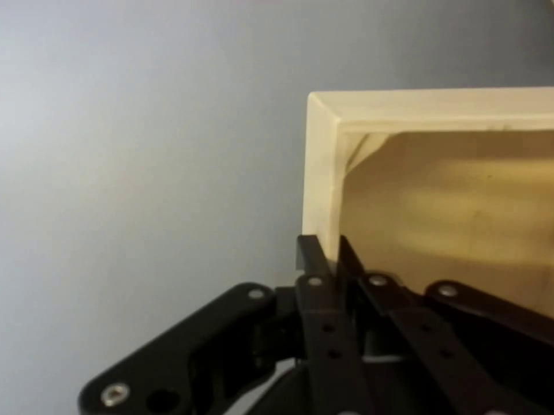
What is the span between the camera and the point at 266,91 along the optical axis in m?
0.436

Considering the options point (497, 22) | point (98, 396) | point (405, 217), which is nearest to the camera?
point (98, 396)

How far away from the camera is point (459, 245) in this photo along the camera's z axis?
227 mm

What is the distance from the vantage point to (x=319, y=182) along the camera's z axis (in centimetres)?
16.0

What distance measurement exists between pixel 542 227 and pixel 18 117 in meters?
0.462

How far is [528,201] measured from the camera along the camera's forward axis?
22.3 centimetres

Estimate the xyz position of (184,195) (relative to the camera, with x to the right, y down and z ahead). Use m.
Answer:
(-0.098, -0.012, 0.439)

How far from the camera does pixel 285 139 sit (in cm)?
43.6

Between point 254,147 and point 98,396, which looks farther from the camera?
point 254,147

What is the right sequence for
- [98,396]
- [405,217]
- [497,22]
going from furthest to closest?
[497,22], [405,217], [98,396]

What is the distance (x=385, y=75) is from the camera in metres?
0.427

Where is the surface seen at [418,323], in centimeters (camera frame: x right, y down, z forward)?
(3.3, 2.7, 10.1)

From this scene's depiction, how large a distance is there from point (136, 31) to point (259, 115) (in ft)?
0.511

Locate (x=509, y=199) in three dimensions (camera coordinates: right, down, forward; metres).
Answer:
(0.116, -0.004, 0.221)

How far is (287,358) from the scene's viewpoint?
0.416ft

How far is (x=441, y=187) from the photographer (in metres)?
0.215

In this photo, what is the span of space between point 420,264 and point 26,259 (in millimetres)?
396

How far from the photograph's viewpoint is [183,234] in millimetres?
437

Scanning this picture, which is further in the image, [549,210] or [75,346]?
[75,346]

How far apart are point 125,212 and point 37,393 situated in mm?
212

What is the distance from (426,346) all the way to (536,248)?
0.174m

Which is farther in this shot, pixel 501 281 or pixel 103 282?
pixel 103 282

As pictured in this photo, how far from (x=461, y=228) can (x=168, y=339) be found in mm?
174
